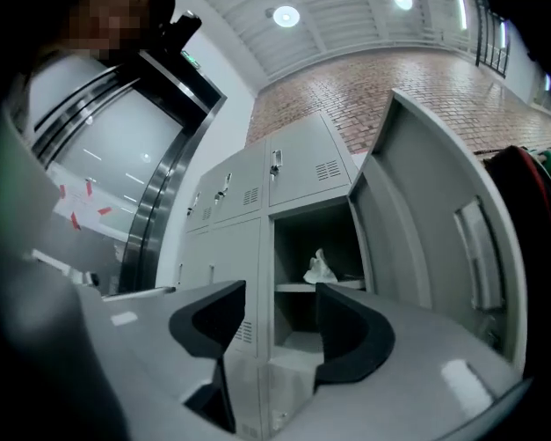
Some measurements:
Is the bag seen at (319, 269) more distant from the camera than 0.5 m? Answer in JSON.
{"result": false}
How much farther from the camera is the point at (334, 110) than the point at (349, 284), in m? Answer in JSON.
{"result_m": 0.70}
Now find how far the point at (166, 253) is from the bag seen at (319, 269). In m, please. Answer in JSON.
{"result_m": 0.77}
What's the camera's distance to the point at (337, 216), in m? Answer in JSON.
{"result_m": 0.39}
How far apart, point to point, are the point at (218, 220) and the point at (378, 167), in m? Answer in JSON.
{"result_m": 0.56}
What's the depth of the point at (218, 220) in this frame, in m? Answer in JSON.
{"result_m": 0.54}
